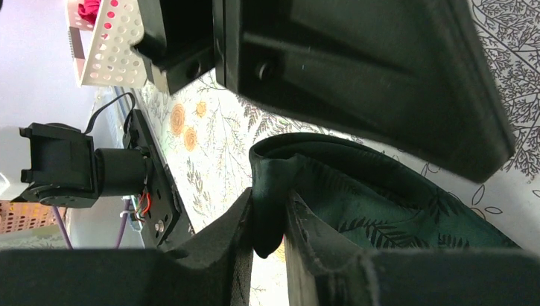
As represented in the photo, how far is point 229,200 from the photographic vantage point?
1.015 feet

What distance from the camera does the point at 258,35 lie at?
0.293 ft

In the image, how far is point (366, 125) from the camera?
9.9cm

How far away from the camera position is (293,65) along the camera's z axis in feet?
0.333

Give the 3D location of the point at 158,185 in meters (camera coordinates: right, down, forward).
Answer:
(-0.140, 0.041, 0.404)

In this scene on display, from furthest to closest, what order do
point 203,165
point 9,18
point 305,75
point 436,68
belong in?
point 9,18
point 203,165
point 305,75
point 436,68

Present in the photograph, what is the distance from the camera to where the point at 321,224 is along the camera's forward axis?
9.7 cm

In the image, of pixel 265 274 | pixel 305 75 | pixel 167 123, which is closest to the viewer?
pixel 305 75

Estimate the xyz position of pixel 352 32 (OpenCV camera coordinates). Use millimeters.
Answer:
(21, -31, 82)

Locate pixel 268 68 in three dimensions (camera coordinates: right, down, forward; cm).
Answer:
(-0.1, -2.7, 10.4)

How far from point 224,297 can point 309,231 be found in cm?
3.6

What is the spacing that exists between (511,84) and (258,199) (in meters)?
0.129

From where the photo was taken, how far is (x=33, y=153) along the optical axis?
0.328 metres

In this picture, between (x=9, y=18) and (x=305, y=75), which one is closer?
(x=305, y=75)

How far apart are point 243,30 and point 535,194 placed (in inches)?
5.68

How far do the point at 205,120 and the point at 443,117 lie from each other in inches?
11.25

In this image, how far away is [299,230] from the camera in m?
0.093

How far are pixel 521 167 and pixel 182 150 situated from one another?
32.1 centimetres

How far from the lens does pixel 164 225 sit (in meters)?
0.389

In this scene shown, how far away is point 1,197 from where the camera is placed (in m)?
0.315

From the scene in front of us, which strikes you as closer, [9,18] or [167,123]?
[167,123]

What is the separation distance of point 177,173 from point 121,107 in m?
0.229
